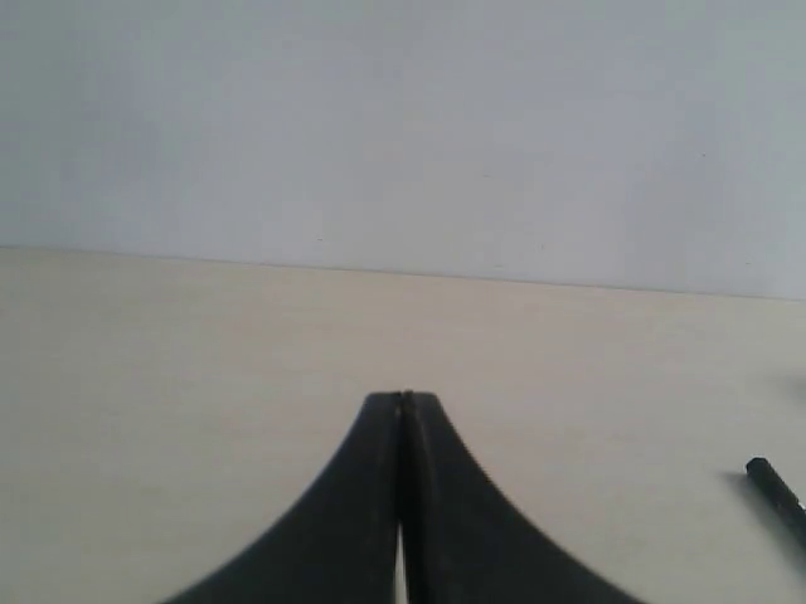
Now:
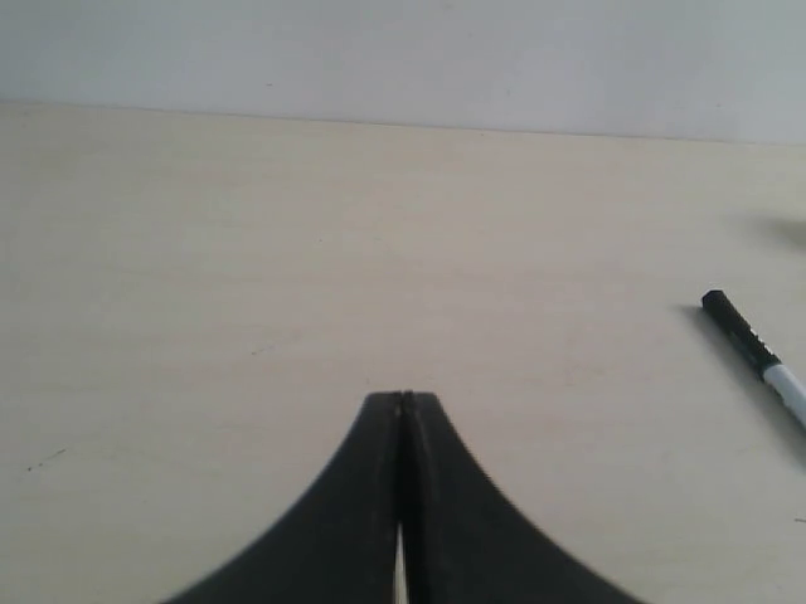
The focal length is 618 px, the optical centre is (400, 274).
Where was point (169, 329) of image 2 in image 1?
[215, 480]
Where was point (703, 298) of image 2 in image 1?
[747, 465]
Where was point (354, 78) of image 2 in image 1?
[397, 235]
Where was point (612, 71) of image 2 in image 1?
[641, 232]
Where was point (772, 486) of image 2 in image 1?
out of view
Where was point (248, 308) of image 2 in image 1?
[291, 461]
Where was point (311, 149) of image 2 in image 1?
[355, 298]
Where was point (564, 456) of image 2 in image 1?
out of view
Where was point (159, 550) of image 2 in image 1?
out of view
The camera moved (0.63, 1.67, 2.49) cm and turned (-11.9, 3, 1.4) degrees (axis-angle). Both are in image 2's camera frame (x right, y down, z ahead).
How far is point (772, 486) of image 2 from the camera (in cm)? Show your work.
Same point in image 1: out of view, so can't triangulate
Depth by eye: about 33.1 cm
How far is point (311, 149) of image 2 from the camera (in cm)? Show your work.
Same point in image 1: (355, 298)
Lens distortion: small
Corrected for the turn = (355, 298) rotated by (11.9, -3, -1.4) degrees = (320, 170)
Parallax in y = 170 - 149 = 21 px
Pixels from centre = 170 - 274 = -104 px
Depth = (focal length * move down - pixels from centre * move ahead) / parallax = (618 * 1.67 - (-104) * 2.49) / 21 = (1032.06 - (-258.96)) / 21 = 1291.02 / 21 = 61.5 cm
